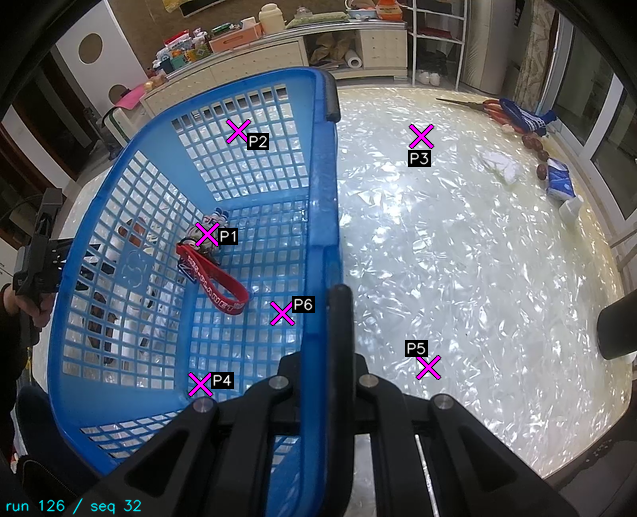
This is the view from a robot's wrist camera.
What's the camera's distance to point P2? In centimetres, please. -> 17.8 centimetres
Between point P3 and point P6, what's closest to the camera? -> point P6
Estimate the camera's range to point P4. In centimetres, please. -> 19.0 centimetres
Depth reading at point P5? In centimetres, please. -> 17.3 centimetres
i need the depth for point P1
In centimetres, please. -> 21.6 centimetres
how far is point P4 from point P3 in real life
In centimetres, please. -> 39.0 centimetres
